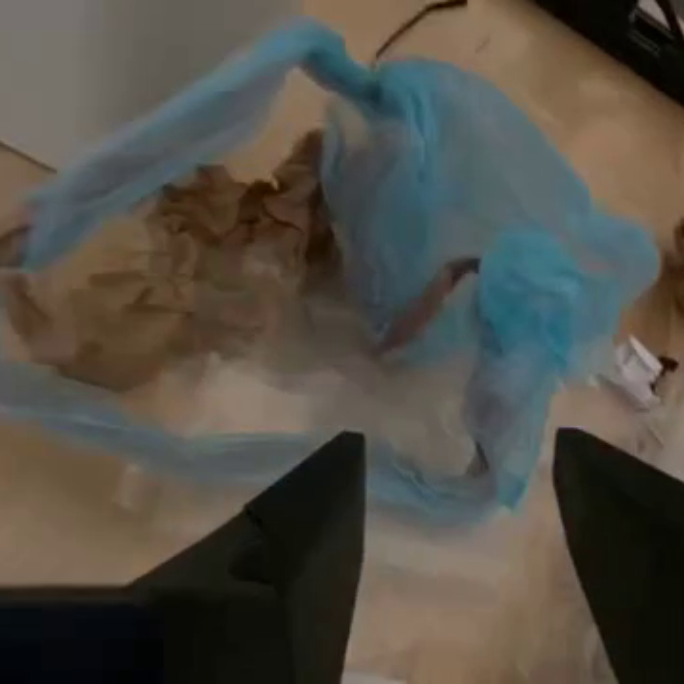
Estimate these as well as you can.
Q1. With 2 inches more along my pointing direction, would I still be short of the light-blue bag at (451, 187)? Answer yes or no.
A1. yes

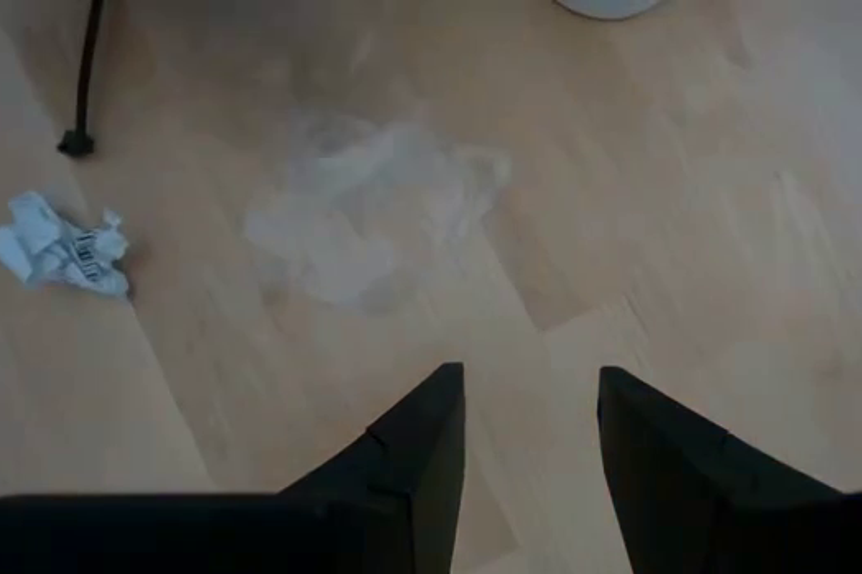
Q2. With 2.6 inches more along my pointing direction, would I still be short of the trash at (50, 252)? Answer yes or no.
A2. yes

